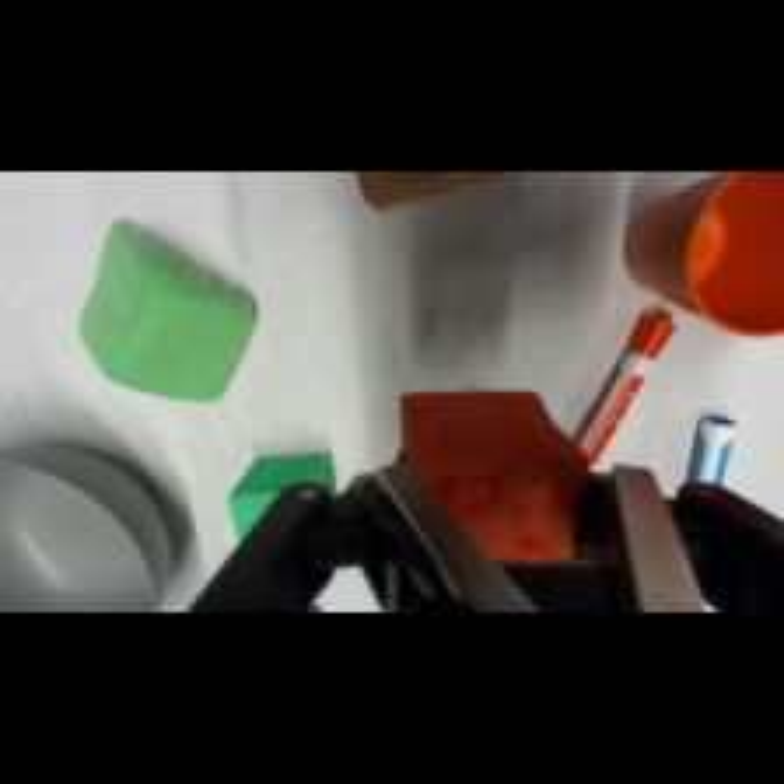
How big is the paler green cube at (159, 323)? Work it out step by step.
Physical size ≈ 8.4 cm
Endpoints: (129, 385), (191, 260)
Apparent size = sqrt((191 - 129)^2 + (385 - 260)^2) = 140 px
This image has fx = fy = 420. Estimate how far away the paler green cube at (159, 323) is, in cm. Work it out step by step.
Depth = focal length * physical size / apparent size = 420 * 8.4 / 140 = 25.2 cm
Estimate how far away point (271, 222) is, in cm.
26.1
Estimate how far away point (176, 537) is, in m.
0.338
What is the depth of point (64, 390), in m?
0.301
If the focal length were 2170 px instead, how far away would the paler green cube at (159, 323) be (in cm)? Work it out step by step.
Depth = focal length * physical size / apparent size = 2170 * 8.4 / 140 = 130.2 cm
